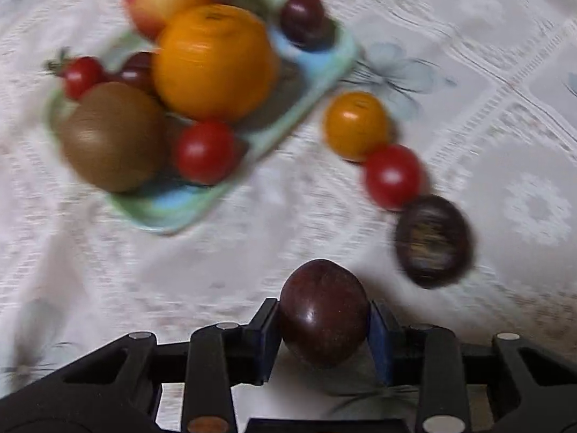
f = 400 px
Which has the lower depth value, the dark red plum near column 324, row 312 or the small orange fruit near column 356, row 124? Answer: The dark red plum sits closer.
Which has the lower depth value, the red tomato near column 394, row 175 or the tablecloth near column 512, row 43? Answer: The red tomato sits closer.
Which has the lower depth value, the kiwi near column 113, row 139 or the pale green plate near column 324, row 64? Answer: The kiwi sits closer.
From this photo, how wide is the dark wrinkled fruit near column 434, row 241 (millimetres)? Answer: It measures about 39 mm.
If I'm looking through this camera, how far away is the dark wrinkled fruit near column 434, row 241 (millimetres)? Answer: Maybe 178 mm.
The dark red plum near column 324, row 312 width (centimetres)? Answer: About 3.6 cm, judging by the image.
